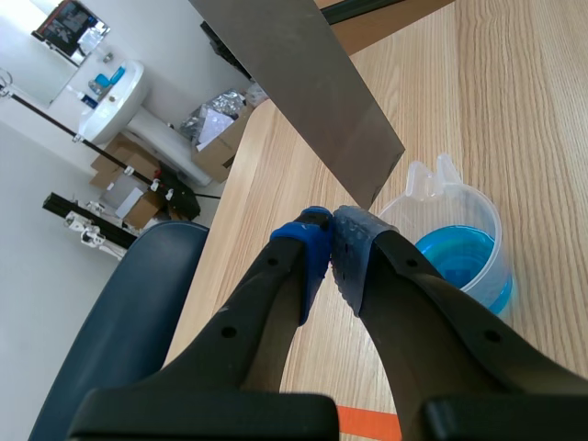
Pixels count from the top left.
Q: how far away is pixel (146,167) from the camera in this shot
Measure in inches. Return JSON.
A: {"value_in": 85.2}
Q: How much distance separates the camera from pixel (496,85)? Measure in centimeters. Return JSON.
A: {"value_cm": 38.1}
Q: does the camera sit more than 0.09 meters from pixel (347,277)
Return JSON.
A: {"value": true}
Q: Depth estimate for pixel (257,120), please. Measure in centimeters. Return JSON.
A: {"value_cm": 69.1}
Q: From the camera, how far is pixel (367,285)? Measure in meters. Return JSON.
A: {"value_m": 0.112}
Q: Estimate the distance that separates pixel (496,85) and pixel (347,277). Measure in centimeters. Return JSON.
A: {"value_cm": 36.3}
